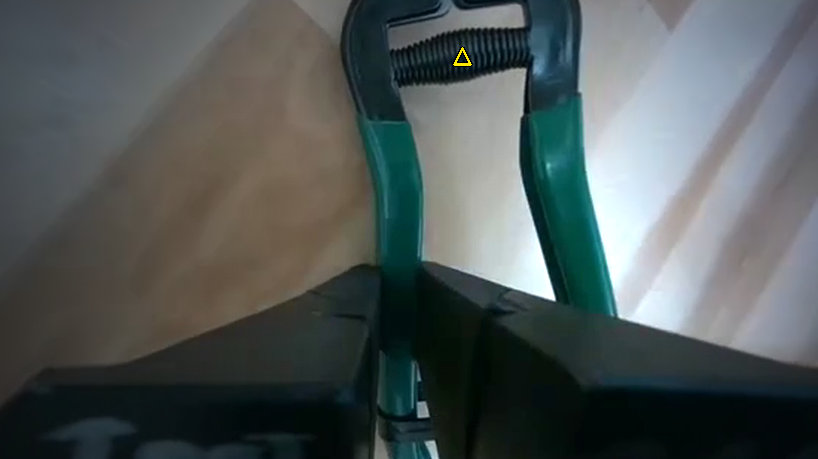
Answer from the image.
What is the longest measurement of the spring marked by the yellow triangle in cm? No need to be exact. 3 centimeters
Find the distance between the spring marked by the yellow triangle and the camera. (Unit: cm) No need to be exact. 9 centimeters
